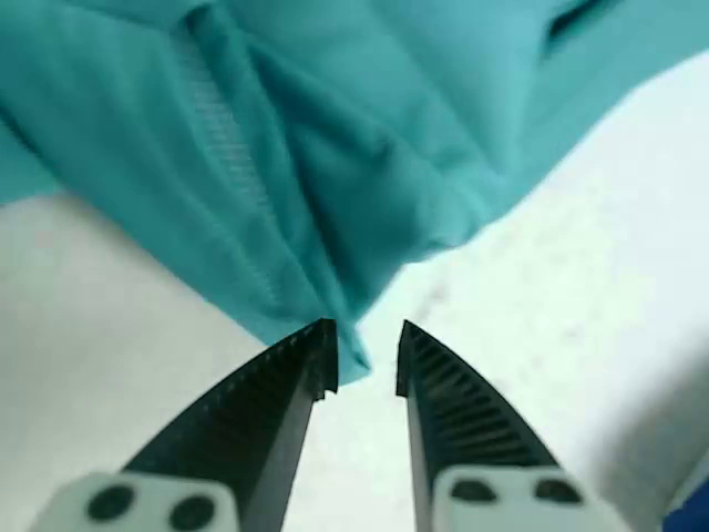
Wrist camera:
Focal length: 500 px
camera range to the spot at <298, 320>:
0.144 metres
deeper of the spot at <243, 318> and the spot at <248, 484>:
the spot at <243, 318>
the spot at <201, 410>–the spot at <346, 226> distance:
0.067 metres
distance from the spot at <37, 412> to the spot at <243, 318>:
0.063 metres
